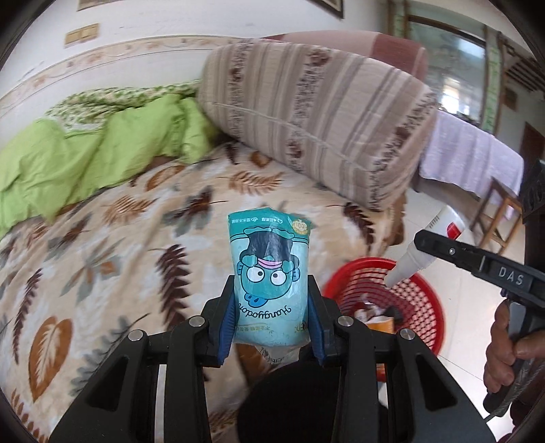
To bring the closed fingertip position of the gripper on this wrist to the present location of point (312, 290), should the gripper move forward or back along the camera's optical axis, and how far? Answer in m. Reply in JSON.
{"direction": "back", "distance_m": 0.028}

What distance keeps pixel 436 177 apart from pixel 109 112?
215.0 centimetres

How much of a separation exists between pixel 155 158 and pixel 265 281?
28.74 inches

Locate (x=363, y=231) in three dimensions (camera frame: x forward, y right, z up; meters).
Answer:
(0.404, 0.189, -0.010)

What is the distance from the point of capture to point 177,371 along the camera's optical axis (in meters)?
0.050

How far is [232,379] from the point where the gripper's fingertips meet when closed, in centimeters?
16.5

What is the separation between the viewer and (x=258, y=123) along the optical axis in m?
0.572

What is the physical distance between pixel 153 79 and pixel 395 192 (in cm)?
110.2

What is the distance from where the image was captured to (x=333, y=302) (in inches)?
3.67

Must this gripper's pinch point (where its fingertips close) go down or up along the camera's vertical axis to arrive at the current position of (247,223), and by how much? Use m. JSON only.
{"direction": "up", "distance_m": 0.037}

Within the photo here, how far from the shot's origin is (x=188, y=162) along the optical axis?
63.1cm

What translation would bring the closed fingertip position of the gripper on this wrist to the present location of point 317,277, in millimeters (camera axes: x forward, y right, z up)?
(179, 70, -43)

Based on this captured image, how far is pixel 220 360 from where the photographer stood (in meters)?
0.066

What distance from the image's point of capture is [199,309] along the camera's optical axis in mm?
246

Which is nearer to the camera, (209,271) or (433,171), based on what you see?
(209,271)

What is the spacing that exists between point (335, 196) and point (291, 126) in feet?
0.693

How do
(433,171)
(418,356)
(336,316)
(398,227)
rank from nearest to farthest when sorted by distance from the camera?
(418,356)
(336,316)
(398,227)
(433,171)

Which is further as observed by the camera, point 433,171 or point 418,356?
point 433,171

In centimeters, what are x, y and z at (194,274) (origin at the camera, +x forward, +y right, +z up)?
(29.1, -11.5, -7.0)

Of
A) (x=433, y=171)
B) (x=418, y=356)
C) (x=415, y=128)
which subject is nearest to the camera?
(x=418, y=356)

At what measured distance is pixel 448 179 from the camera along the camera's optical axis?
1246 mm

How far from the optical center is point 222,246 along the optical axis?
345 mm

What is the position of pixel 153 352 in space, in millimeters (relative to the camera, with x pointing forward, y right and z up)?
(61, -46, -49)

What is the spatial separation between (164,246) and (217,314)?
0.309 m

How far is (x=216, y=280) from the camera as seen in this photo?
285 millimetres

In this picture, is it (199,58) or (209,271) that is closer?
(209,271)

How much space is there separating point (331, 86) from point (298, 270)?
44.1cm
